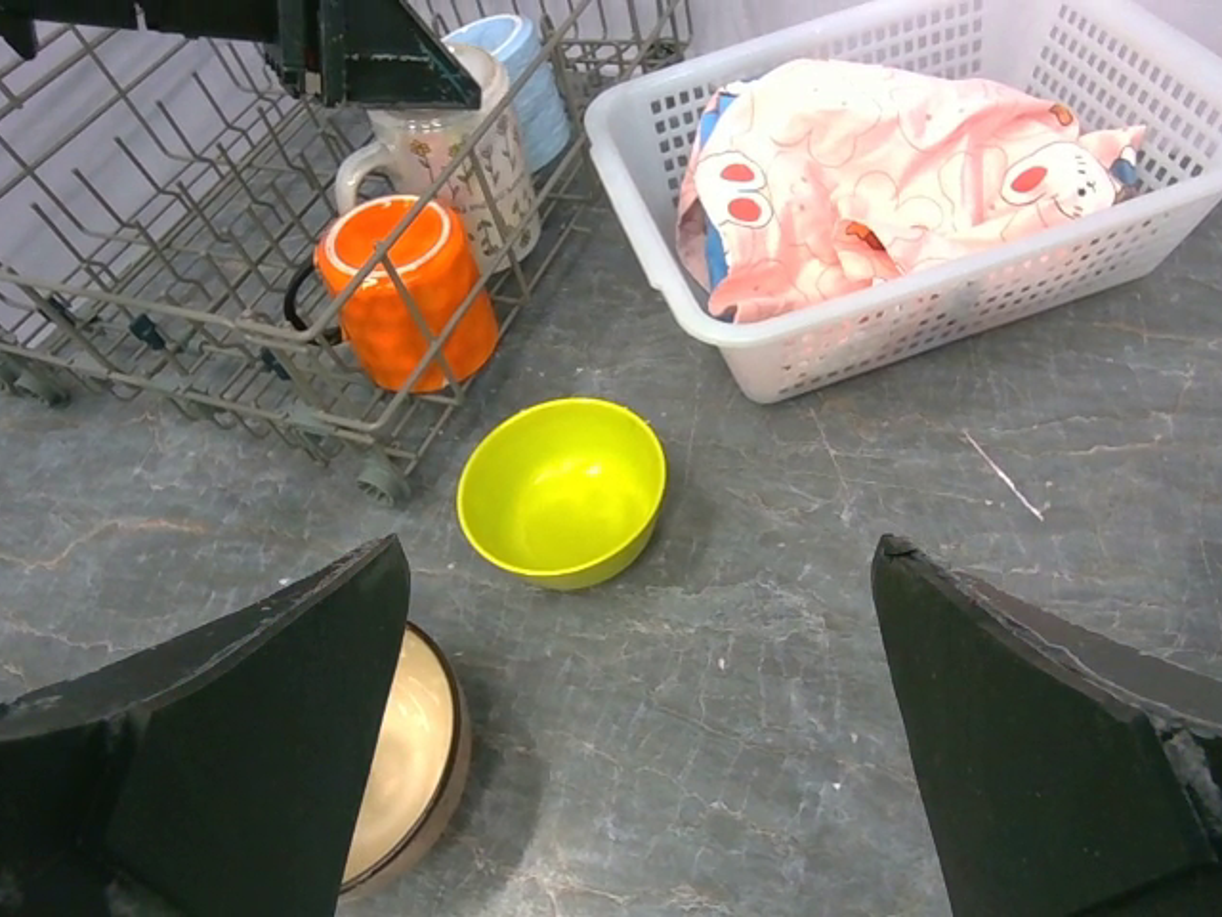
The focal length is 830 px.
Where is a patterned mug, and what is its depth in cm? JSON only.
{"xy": [411, 153], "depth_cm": 48.7}
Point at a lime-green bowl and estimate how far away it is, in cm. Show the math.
Location: (564, 478)
Edges: (522, 578), (604, 401)
Span in pixels = √((604 − 522)² + (578 − 401)²) = 195 px
True span ≈ 10.8 cm
Depth = focal length × true span ÷ span in pixels = 830 × 10.8 ÷ 195 = 46.0 cm
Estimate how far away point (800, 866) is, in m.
0.360
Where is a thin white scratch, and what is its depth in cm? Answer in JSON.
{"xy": [997, 469], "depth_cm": 45.9}
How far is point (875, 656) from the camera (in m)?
0.409
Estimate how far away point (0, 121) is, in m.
0.636
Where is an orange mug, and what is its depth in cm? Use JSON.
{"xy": [434, 262], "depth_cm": 44.5}
